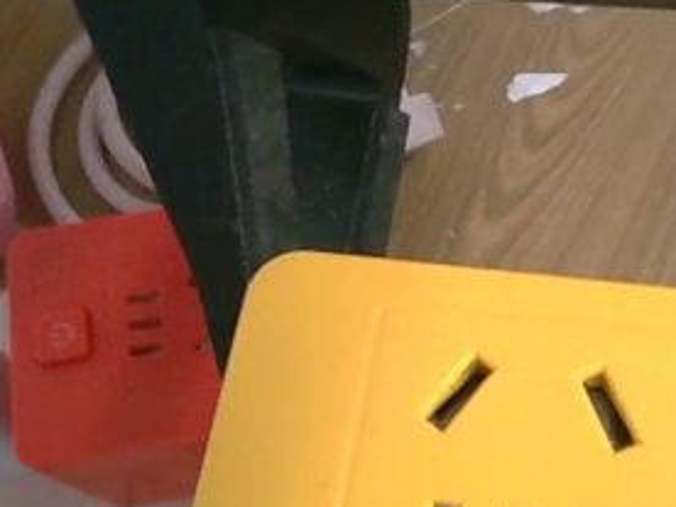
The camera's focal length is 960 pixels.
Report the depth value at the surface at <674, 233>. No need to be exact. 12 inches
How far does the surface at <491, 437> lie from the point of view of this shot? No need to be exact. 3 inches
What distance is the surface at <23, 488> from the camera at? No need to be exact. 11 inches
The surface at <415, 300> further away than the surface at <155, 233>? no
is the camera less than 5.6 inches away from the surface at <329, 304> yes
